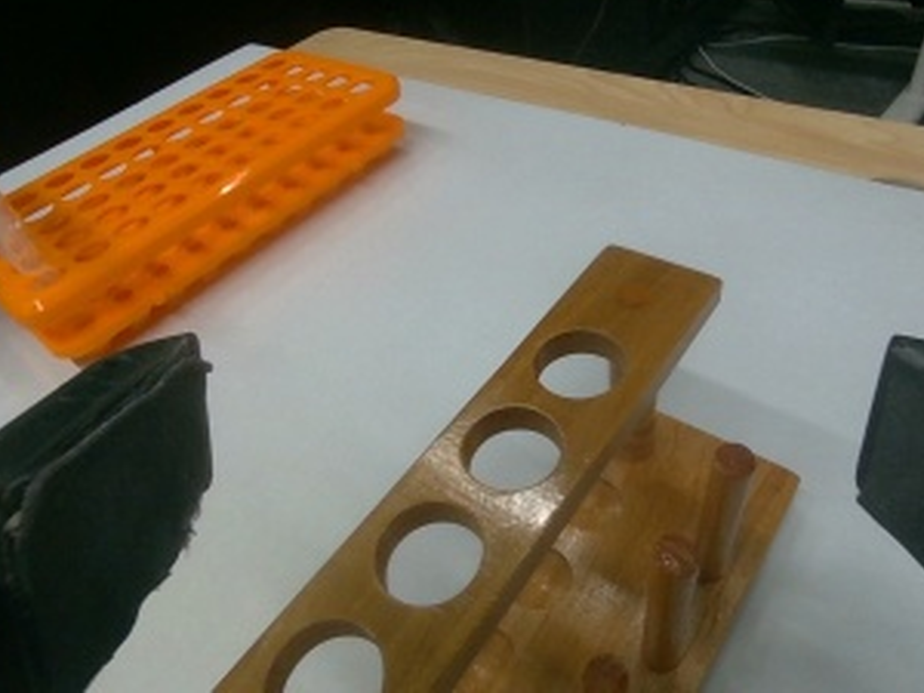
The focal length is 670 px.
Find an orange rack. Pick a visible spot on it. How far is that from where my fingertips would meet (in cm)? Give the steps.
Where the fingertips would meet: pixel (516, 361), depth ≈ 11.2 cm
Orange rack: pixel (177, 195), depth ≈ 34.6 cm
Ahead = object depth − fingertip depth = 34.6 − 11.2 = 23.4 cm
Right of the fingertips ≈ -15.7 cm
Down from the fingertips ≈ -7.2 cm
Distance = √(ahead² + right² + down²) = √(23.4² + (-15.7)² + (-7.2)²) = 29.1 cm
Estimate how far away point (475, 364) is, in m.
0.289
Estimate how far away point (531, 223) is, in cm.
35.5
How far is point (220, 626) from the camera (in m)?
0.223
